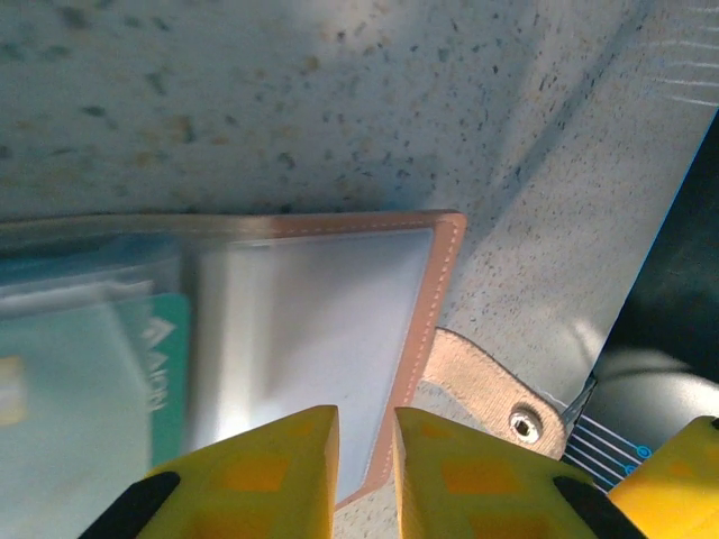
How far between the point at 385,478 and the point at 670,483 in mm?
92

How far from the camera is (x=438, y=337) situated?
14.4 centimetres

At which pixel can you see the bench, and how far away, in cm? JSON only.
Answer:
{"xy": [280, 102], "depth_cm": 8.4}

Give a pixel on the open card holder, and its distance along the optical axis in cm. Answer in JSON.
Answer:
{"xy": [325, 326], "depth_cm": 10.2}

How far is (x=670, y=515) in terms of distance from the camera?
10.2cm

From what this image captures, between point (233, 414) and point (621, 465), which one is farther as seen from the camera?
point (621, 465)

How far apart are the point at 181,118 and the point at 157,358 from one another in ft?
0.13

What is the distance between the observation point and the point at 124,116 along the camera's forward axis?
0.217 feet

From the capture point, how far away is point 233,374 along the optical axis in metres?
0.09

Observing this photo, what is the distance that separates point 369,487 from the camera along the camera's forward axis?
0.16 m

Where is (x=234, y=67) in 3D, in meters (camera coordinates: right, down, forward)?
(-0.022, -0.035, 0.075)

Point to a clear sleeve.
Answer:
(302, 337)

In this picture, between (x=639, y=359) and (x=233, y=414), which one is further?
(x=639, y=359)

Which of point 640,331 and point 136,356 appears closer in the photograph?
point 136,356

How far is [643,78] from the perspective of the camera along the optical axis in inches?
9.05

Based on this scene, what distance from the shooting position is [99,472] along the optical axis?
72mm

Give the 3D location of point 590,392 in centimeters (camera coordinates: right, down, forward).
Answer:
(32.3, 17.3, 60.6)

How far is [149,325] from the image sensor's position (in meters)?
0.07

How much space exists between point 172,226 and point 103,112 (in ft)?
0.07

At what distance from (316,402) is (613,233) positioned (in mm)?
303
